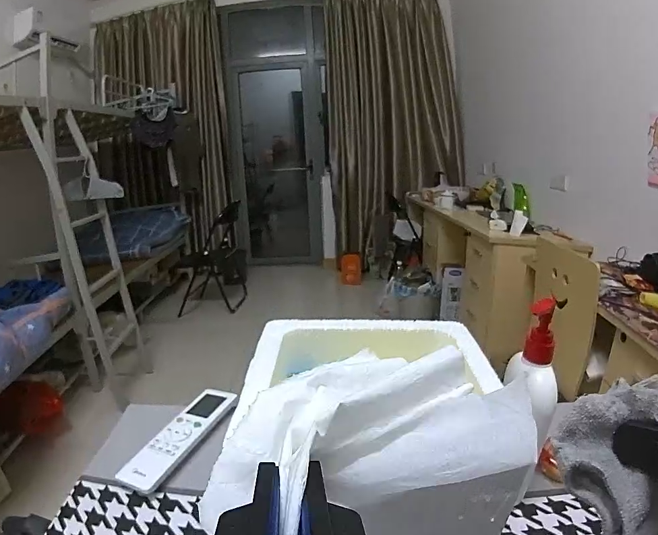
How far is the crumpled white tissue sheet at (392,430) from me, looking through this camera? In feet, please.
0.4 ft.
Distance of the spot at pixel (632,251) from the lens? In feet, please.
4.7 ft.
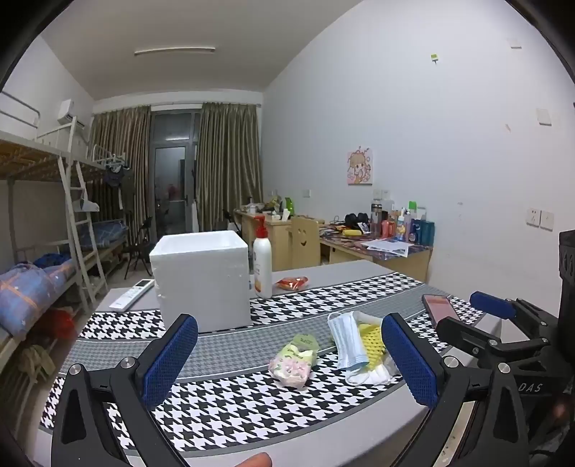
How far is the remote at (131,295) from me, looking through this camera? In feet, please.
1.5 ft.
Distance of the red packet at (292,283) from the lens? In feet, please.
1.9 ft.
